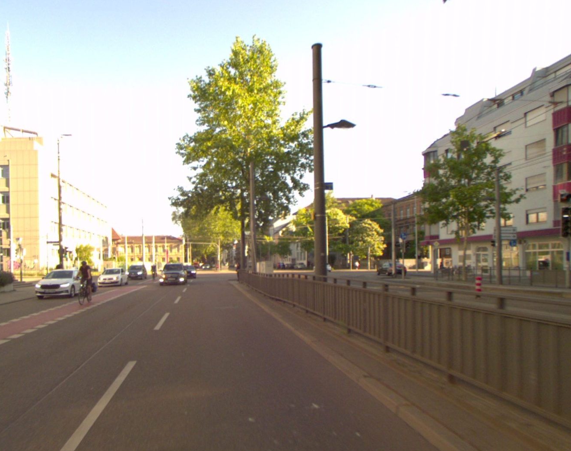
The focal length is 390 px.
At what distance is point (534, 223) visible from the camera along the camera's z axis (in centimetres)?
3902

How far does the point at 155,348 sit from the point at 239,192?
60.2ft

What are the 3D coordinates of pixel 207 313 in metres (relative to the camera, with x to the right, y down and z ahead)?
(-2.58, 2.80, 12.14)

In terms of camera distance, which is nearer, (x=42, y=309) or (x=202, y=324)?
(x=202, y=324)

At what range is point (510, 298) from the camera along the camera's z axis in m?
19.3

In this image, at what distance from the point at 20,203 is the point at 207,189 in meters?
54.1

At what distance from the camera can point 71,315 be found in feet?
38.5

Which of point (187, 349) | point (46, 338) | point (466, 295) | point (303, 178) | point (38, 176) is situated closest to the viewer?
point (187, 349)

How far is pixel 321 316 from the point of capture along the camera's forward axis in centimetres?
839

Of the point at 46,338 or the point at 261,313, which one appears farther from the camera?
the point at 261,313

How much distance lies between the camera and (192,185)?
25.6 metres

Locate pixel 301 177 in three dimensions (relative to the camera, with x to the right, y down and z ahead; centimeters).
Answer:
(61, -308, 2706)

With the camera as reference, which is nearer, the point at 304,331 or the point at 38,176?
the point at 304,331

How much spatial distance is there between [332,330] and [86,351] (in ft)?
15.5

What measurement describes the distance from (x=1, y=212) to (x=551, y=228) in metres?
73.3

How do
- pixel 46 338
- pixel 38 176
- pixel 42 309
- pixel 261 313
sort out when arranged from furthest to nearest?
pixel 38 176 → pixel 42 309 → pixel 261 313 → pixel 46 338

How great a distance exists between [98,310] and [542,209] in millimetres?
36765

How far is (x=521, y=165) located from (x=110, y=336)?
132 ft

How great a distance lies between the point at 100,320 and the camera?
10.8 m

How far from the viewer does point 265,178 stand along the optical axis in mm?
25883

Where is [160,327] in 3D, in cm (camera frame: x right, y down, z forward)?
(-326, 262, 948)

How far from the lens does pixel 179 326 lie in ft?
31.8

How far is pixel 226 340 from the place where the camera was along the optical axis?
8.43 m
